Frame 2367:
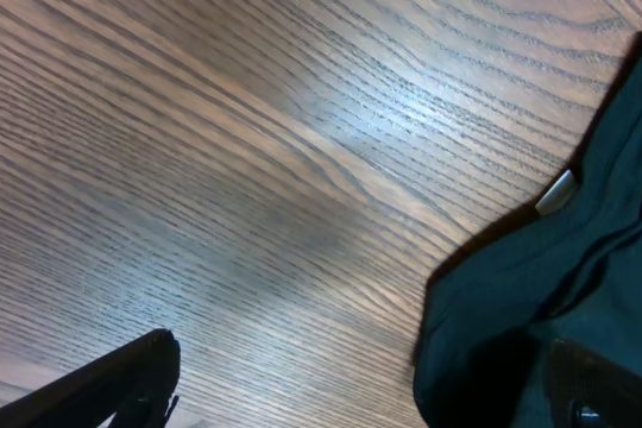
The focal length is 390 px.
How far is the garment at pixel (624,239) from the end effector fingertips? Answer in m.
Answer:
about 0.192m
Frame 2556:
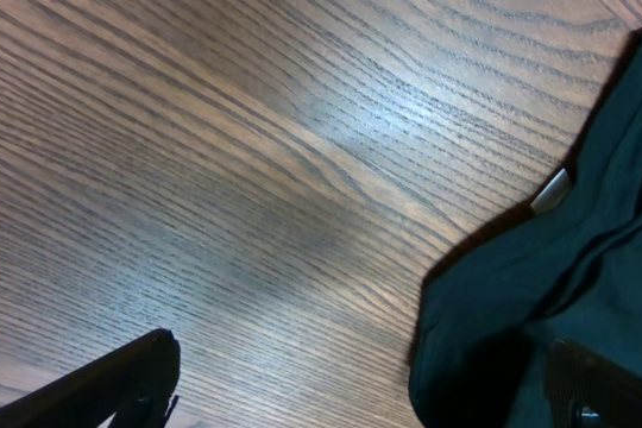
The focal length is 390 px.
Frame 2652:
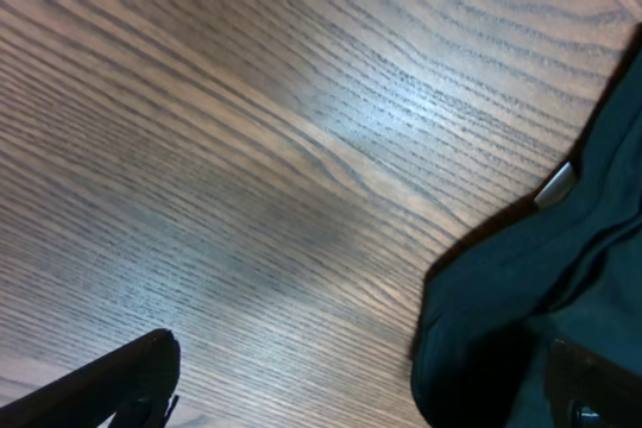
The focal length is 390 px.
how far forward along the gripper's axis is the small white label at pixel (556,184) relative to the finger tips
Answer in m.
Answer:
about 0.118m
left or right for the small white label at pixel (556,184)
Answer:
right
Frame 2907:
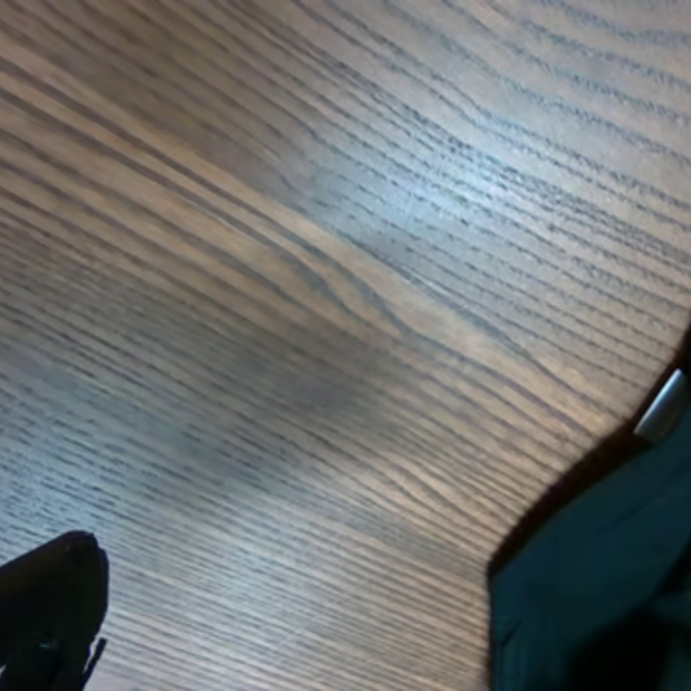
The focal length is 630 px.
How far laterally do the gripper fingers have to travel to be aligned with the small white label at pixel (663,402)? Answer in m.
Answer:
right by 0.087m
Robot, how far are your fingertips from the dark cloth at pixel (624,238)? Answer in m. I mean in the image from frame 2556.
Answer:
about 0.193m
